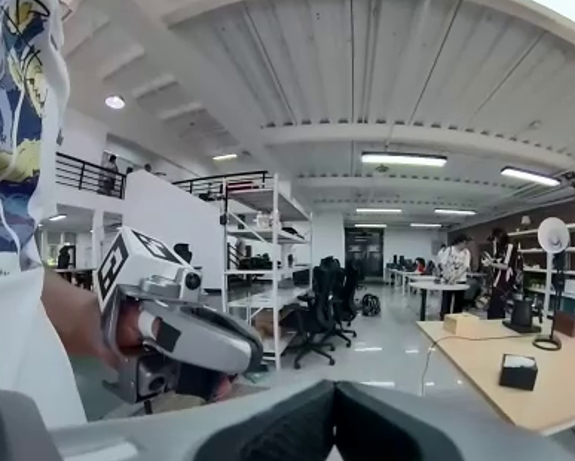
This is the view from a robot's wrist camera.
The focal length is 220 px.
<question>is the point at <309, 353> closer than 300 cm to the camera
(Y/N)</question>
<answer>Y</answer>
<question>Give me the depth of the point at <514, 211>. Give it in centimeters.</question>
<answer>Approximately 389.0 cm.</answer>
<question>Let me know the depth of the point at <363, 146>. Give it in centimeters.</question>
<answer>It's 328.6 cm away.</answer>
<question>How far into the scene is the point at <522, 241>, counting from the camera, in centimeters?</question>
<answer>The camera is 359.9 cm from the point at <522, 241>.</answer>
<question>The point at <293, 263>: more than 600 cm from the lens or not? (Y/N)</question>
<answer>N</answer>
